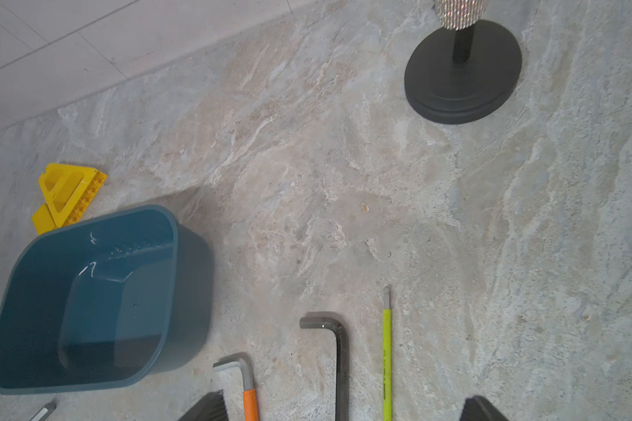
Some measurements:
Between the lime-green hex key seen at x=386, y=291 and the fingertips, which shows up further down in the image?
The fingertips are further down in the image.
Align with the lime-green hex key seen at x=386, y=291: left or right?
Hmm, right.
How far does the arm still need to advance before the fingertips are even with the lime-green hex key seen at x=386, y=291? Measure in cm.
Roughly 16.1 centimetres.
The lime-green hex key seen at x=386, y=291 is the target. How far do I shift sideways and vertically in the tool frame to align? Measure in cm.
Go 3.9 centimetres to the right and 7.2 centimetres down.
